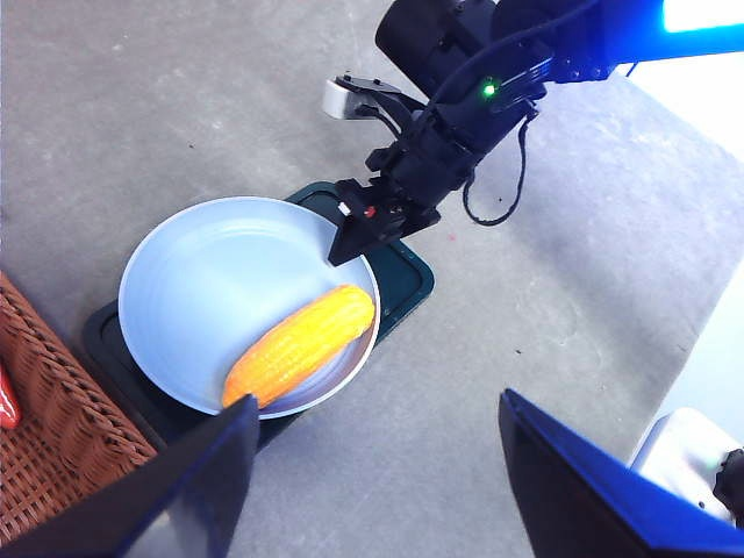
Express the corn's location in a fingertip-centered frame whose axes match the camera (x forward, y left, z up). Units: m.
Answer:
(0.273, 0.061, -0.020)
